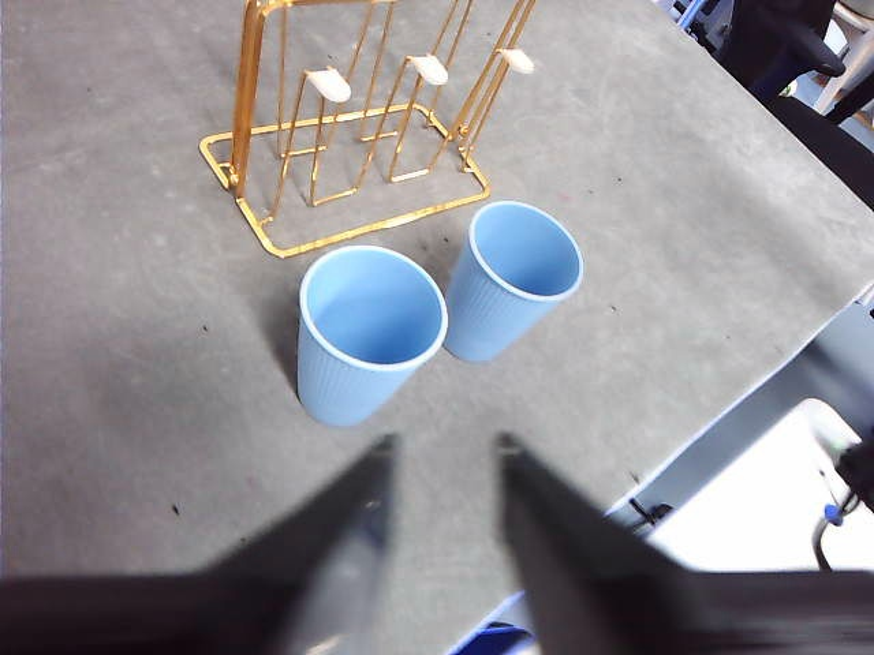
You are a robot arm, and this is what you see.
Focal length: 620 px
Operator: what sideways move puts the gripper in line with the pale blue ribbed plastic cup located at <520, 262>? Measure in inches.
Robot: right 2 in
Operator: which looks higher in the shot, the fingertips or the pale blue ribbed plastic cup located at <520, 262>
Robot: the pale blue ribbed plastic cup located at <520, 262>
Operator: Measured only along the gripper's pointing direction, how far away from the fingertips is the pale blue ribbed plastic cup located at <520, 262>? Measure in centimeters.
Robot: 33 cm
